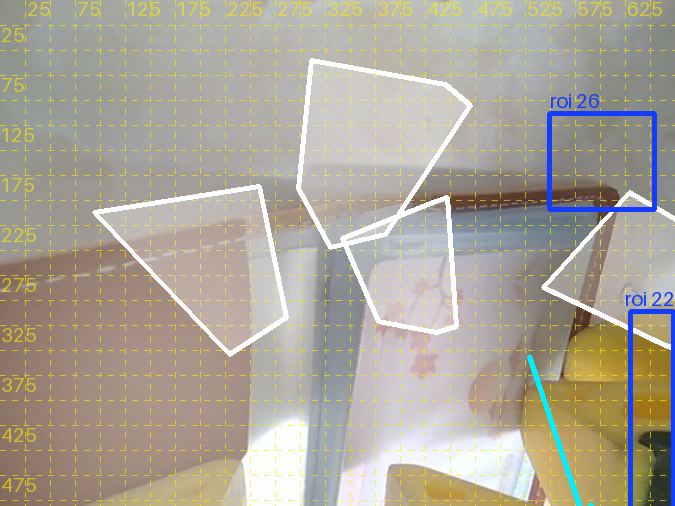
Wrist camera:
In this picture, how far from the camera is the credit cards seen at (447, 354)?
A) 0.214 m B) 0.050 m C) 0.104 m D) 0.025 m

C) 0.104 m

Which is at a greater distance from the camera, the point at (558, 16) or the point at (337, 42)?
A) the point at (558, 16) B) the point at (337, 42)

A) the point at (558, 16)

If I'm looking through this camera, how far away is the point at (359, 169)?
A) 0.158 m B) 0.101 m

B) 0.101 m

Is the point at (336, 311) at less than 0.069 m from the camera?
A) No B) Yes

A) No

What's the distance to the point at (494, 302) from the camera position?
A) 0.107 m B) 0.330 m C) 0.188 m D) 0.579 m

A) 0.107 m

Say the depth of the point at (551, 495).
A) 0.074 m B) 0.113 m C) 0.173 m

B) 0.113 m

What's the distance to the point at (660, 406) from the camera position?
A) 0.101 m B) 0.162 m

A) 0.101 m

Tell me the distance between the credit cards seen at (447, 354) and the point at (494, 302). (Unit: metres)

0.014 m.

